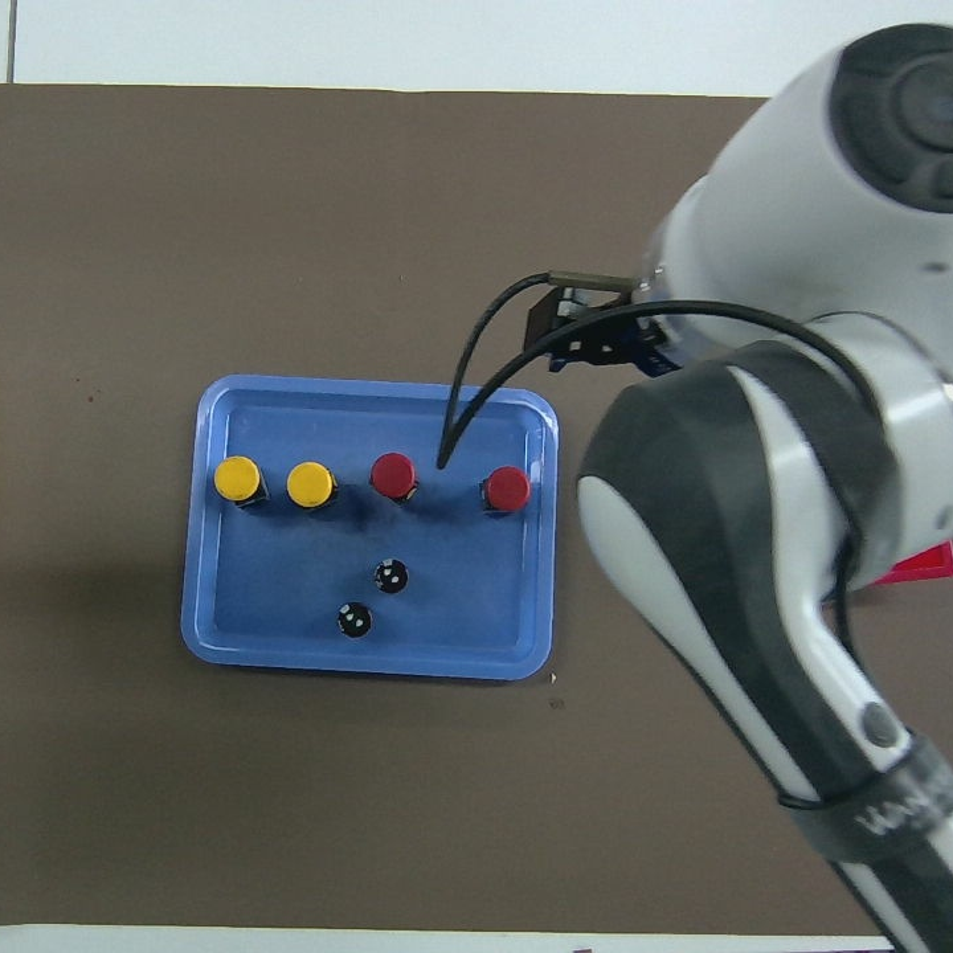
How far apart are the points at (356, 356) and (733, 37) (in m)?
0.500
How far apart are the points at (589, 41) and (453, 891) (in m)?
0.829
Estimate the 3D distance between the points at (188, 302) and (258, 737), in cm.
41.9
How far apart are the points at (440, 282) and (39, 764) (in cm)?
58.6
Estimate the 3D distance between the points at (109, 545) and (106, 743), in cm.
18.1
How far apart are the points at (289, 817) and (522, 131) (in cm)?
68.7
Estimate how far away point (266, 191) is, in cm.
88.9
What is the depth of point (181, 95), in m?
0.894
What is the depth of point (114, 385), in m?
0.873
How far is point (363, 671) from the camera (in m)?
0.816
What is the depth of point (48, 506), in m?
0.852
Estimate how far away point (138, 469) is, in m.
0.858
